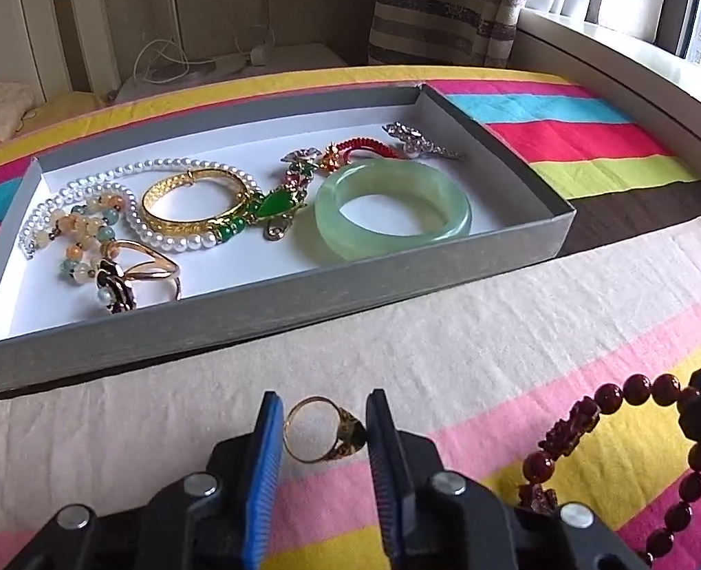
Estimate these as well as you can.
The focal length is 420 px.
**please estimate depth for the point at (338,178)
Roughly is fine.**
212 mm

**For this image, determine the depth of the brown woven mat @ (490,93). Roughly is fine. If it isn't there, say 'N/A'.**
N/A

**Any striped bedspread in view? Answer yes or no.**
Yes

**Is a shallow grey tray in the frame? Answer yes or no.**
Yes

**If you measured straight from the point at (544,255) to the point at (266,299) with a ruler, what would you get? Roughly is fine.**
142 mm

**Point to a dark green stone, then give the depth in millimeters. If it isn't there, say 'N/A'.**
(327,433), 129 mm

